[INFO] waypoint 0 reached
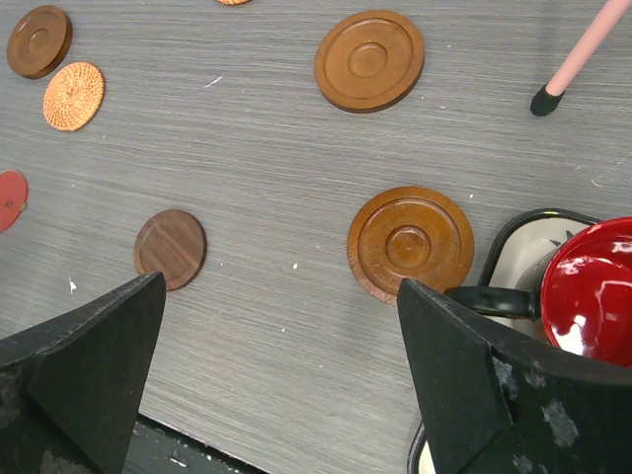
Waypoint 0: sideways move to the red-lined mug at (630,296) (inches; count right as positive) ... 10.2
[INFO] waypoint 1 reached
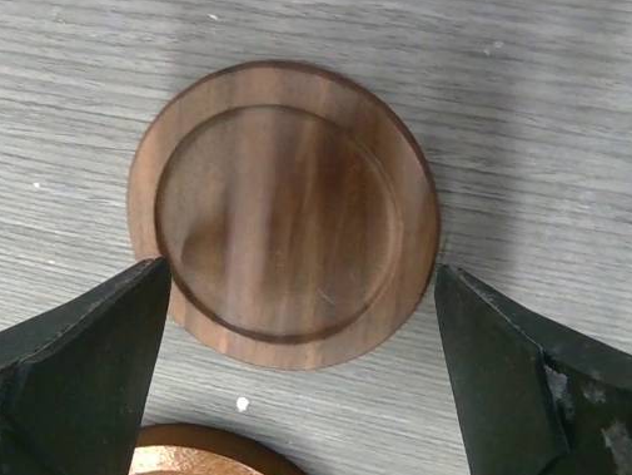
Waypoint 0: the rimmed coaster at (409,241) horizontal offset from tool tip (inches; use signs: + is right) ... 4.5
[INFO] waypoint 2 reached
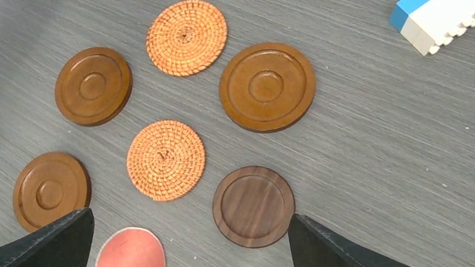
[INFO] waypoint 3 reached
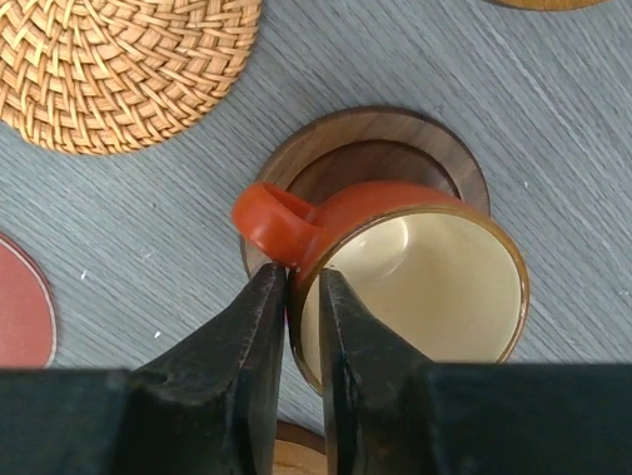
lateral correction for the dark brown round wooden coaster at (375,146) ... right
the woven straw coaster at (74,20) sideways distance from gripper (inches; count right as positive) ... -2.5
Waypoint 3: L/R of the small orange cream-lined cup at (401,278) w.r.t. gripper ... right
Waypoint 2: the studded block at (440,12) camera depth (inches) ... 14.3
